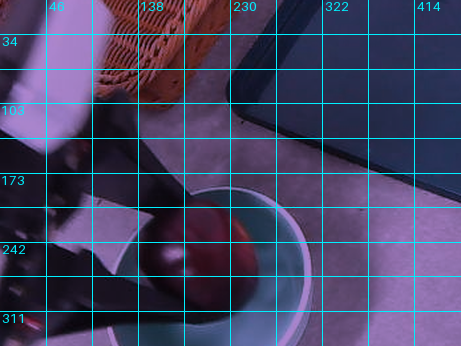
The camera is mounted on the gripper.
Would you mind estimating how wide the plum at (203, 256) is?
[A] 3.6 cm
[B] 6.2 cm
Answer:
[B]
